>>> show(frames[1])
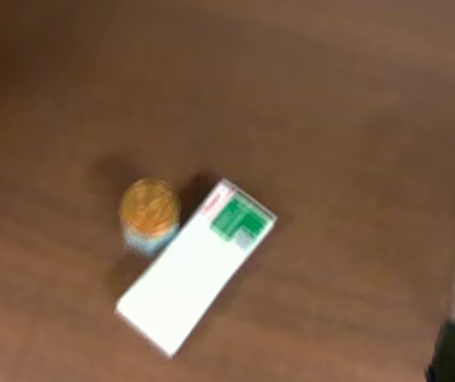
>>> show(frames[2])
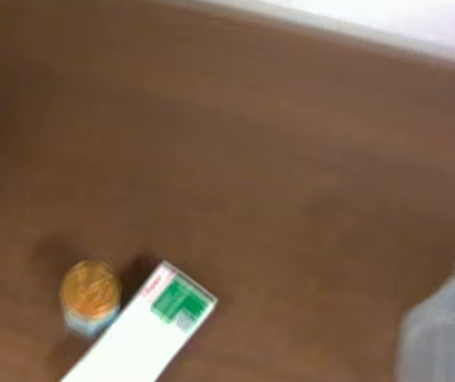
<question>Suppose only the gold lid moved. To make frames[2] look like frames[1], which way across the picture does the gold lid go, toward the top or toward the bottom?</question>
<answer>toward the top</answer>
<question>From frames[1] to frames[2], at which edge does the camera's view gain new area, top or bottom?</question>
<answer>top</answer>
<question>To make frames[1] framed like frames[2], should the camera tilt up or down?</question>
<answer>up</answer>
